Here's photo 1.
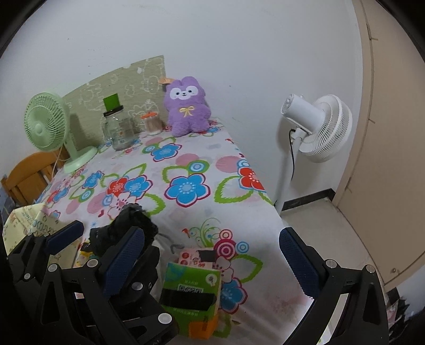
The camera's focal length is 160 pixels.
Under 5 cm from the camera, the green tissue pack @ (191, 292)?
No.
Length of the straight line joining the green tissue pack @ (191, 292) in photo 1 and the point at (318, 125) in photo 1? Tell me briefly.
Straight line: 62.2 cm.
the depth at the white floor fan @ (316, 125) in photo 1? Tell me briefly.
Roughly 48.1 cm.
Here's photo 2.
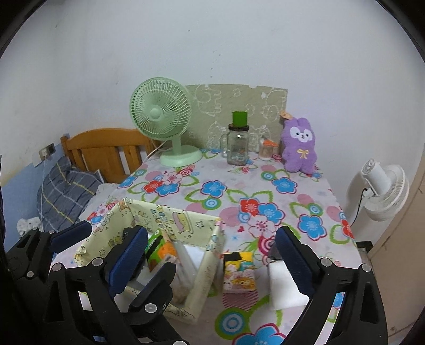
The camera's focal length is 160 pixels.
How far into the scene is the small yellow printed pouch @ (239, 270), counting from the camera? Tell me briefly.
Roughly 24.1 cm.
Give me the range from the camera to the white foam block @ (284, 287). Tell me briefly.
Roughly 20.7 cm from the viewpoint.
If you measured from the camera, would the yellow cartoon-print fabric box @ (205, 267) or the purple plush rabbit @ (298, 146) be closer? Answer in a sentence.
It looks like the yellow cartoon-print fabric box is nearer.
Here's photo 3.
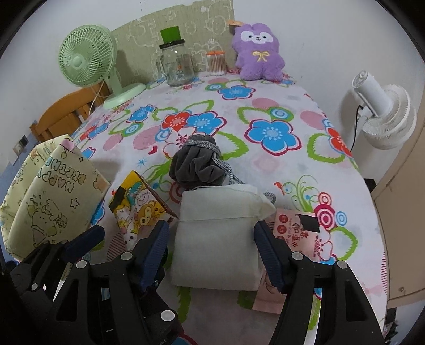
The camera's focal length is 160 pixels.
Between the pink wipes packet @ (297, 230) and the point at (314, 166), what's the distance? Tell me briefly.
Around 9.4 cm.
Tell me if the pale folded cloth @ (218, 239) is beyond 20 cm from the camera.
No.
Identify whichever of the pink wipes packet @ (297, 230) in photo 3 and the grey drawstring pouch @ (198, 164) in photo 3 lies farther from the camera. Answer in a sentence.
The grey drawstring pouch is deeper.
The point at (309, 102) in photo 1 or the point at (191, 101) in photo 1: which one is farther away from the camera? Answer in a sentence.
The point at (309, 102) in photo 1 is further.
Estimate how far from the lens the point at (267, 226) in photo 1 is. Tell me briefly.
Looks like 20.7 cm.
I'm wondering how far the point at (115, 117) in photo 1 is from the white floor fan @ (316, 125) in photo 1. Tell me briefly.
68.8 cm or so.
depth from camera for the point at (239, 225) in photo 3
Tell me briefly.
12.1 cm or so.
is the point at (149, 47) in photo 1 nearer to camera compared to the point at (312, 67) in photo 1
Yes.
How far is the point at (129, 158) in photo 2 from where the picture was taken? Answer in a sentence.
Its depth is about 83.0 cm.
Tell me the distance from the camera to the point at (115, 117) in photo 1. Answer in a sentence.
I'd estimate 42.1 cm.
